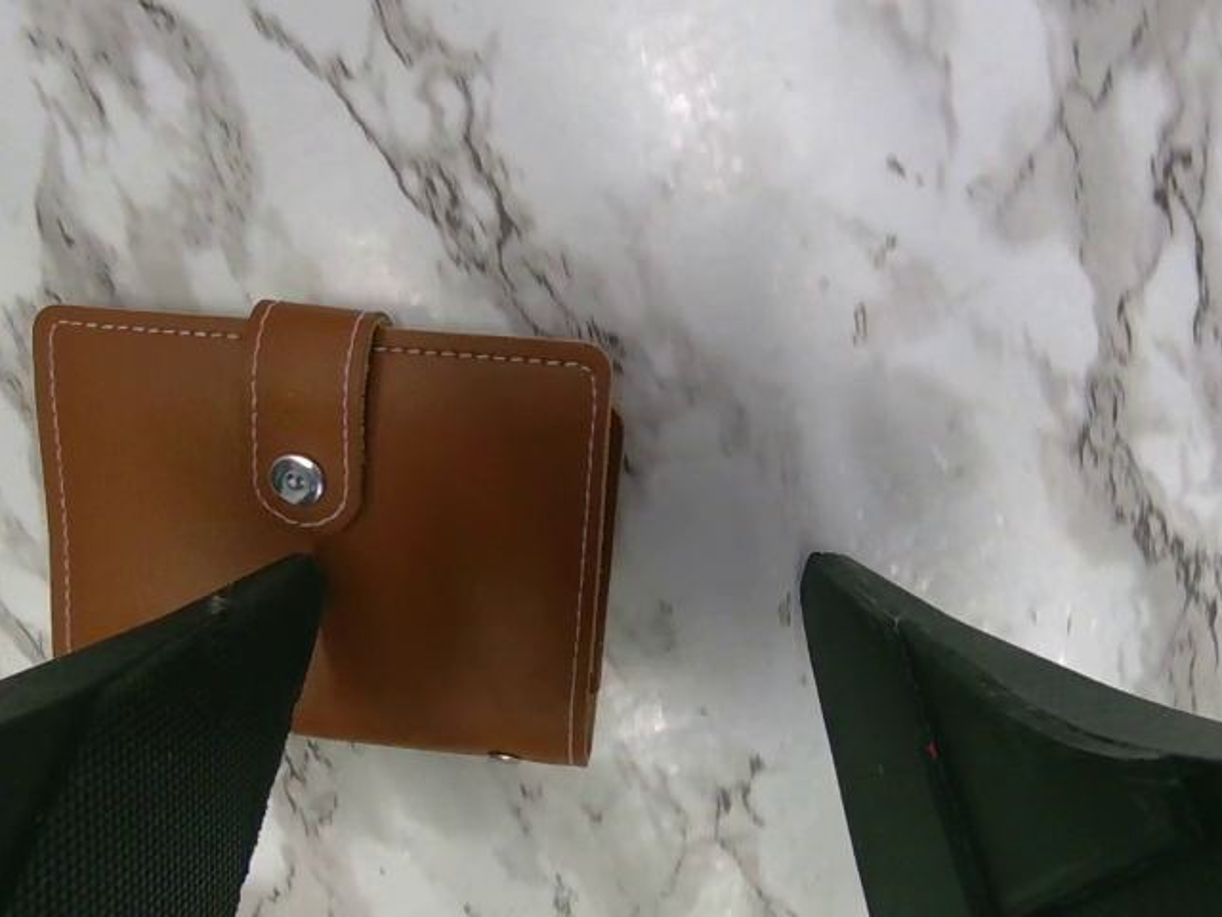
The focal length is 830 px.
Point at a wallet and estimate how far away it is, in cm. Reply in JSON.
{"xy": [327, 434], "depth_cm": 13.6}
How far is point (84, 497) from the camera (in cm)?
14.5
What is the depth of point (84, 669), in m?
0.09
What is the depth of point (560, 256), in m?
0.14
